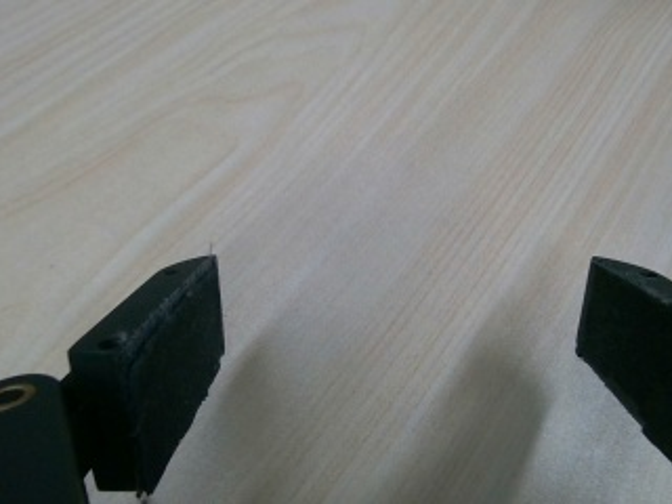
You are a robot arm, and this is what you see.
Input: Report the depth value at the spot at pixel column 431, row 477.
Output: Roughly 4.0 inches.
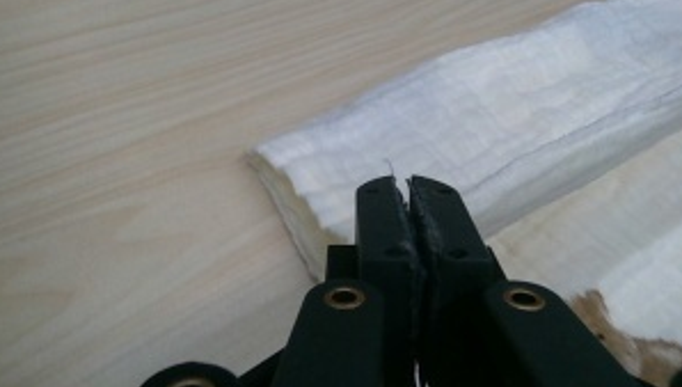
Input: Report the depth value at the spot at pixel column 252, row 42.
Output: Roughly 9.7 inches.
